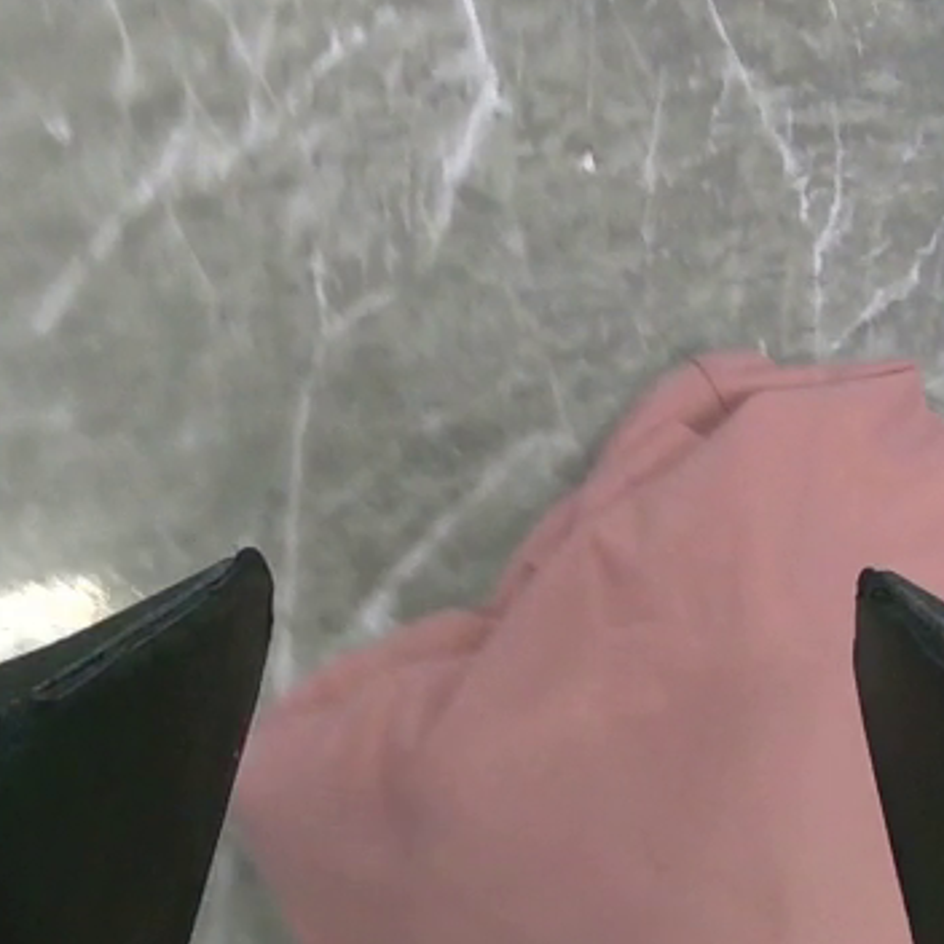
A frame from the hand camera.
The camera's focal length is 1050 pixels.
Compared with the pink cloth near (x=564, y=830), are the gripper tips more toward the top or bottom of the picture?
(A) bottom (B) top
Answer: (B)
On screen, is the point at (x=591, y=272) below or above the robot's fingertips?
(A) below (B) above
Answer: (B)
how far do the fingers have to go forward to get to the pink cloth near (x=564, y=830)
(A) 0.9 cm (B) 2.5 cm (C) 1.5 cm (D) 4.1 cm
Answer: (B)
